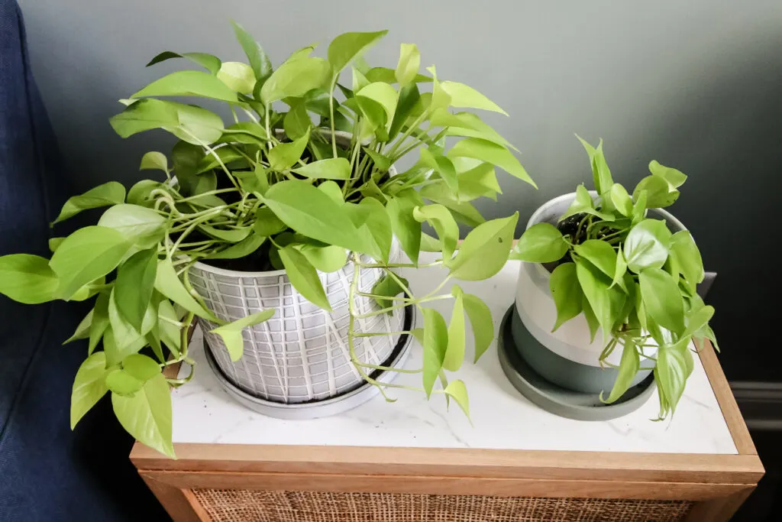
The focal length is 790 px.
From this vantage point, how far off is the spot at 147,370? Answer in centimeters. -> approximately 62.2 cm
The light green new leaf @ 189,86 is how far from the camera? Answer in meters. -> approximately 0.587 m
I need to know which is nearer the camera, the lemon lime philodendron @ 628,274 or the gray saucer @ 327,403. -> the lemon lime philodendron
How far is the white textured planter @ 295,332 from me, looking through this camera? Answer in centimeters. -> approximately 66.6 cm
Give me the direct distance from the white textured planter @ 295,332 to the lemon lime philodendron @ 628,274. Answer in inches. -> approximately 11.0 in
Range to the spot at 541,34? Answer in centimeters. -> approximately 84.7 cm
